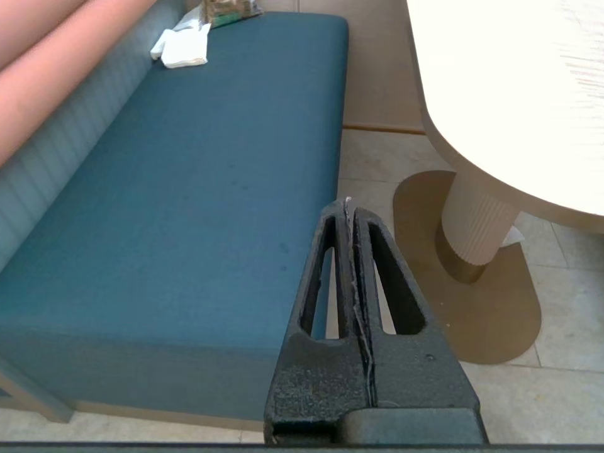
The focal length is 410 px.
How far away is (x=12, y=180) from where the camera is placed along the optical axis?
674 millimetres

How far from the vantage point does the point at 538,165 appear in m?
0.376

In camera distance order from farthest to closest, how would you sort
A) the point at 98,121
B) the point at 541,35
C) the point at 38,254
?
the point at 98,121 > the point at 38,254 > the point at 541,35

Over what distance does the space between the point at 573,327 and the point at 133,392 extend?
1156 mm

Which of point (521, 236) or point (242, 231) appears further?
point (521, 236)

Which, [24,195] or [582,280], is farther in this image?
[582,280]

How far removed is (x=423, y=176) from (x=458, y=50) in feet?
3.379

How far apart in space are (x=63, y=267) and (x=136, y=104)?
0.487 meters

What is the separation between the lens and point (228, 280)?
653 mm

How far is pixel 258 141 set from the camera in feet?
2.935

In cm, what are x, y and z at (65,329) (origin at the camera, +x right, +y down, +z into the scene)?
(-34.4, 15.1, 60.1)

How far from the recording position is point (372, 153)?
1665 millimetres

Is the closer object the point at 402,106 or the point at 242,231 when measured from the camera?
the point at 242,231

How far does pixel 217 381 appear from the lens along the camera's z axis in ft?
2.265

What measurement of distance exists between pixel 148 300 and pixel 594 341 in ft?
3.861

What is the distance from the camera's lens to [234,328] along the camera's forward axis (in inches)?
23.47

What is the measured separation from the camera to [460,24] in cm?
58.7

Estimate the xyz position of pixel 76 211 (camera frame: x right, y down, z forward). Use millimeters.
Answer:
(-411, -27, 755)

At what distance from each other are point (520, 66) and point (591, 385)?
3.104 feet

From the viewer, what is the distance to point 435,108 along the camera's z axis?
43.7cm

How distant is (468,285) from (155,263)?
904 mm

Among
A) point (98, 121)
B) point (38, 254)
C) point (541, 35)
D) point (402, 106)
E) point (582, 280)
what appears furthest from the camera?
point (402, 106)

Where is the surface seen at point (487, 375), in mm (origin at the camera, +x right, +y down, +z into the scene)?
(489, 391, 1066)
